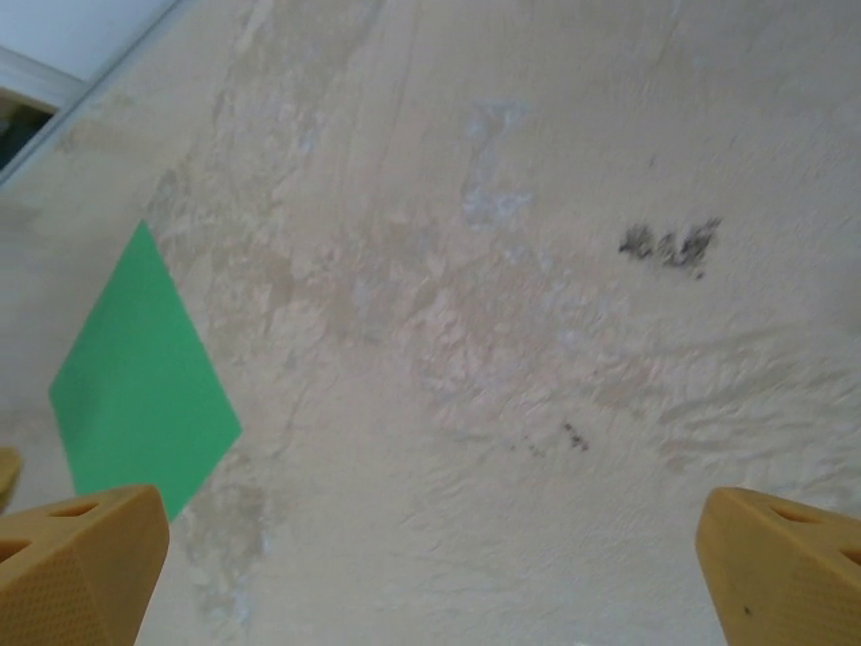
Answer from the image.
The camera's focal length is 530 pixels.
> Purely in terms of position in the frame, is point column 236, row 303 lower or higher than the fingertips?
Higher.
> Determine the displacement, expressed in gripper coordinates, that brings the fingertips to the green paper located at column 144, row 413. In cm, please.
19.9 cm left; 14.9 cm down; 22.5 cm forward.
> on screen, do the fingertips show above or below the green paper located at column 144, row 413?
Below.
